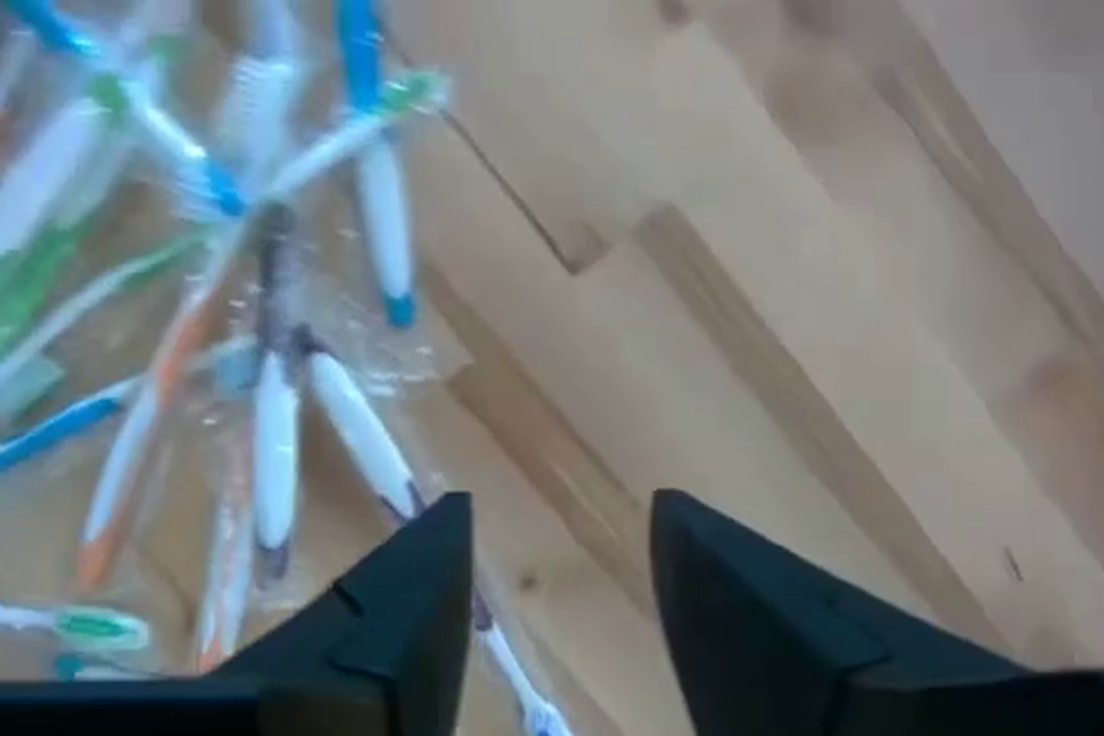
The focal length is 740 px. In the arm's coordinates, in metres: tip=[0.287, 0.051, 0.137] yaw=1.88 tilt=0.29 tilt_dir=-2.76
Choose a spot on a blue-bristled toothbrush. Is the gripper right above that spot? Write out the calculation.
Blue-bristled toothbrush: at (201, 173)
Spot straight below the gripper: (547, 426)
Gap right in the picture: about -0.104 m
Gap up in the picture: about 0.077 m
Picture right, in the arm's axes = (cos(yaw), sin(yaw)) = (cos(1.88), sin(1.88)) = (-0.304, 0.953)
Picture up, in the arm's axes = (-sin(yaw), cos(yaw)) = (-0.953, -0.304)
Move = gap right * picture right + gap up * picture up = -0.104 * (-0.304, 0.953) + 0.077 * (-0.953, -0.304) = (-0.042, -0.123) m
New position = tip + move = (0.287, 0.051) + (-0.042, -0.123) = (0.245, -0.072) m
Distance to move = sqrt((-0.042)^2 + (-0.123)^2) = 0.130 m
Lined up (within 0.02 m)? 0.130 >= 0.02, so no
